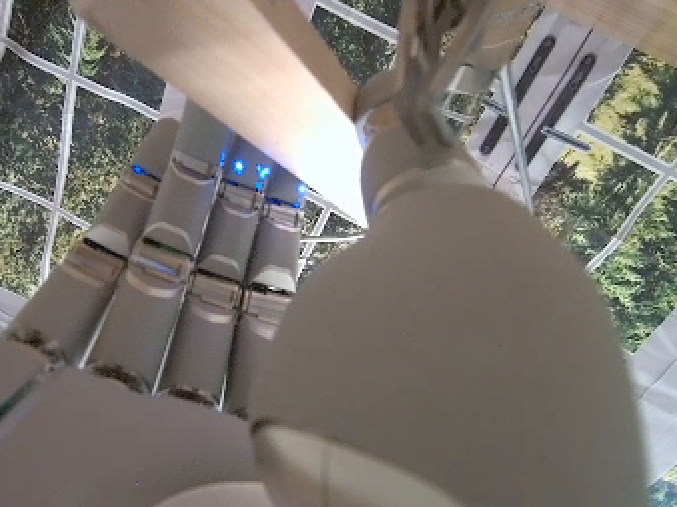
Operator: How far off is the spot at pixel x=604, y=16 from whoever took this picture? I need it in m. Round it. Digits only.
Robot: 0.50
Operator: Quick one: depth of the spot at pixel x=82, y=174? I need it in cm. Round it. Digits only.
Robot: 58
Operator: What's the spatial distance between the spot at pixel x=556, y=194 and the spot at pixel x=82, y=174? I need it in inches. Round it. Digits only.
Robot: 24
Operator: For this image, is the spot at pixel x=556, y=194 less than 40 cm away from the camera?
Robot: no
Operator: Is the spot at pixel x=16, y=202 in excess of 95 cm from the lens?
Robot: no
